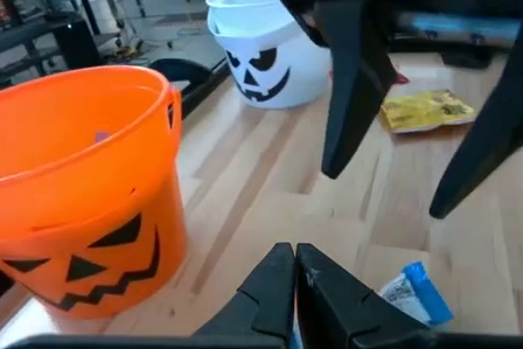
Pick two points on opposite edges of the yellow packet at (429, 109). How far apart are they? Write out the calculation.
True span ≈ 8.5 cm
Edges: (384, 117), (467, 104)
Span in the image = sqrt((467 - 384)^2 + (117 - 104)^2) = 84 px
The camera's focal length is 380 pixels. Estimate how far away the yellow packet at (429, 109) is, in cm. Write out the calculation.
Depth = focal length * true span / span in the image = 380 * 8.5 / 84 = 38.5 cm
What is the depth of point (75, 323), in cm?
23.5
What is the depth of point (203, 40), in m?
3.732
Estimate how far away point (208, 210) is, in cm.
30.7
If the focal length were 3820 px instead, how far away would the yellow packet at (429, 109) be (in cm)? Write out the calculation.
Depth = focal length * true span / span in the image = 3820 * 8.5 / 84 = 386.5 cm
